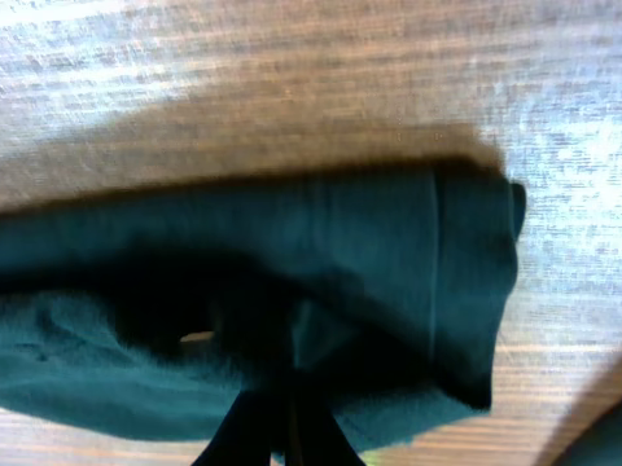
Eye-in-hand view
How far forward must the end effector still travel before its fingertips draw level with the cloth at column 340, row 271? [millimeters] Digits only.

19

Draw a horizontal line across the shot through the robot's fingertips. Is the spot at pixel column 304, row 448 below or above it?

below

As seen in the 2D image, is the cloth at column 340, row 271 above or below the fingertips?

above

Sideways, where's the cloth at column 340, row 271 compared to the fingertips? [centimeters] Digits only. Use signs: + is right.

1.6

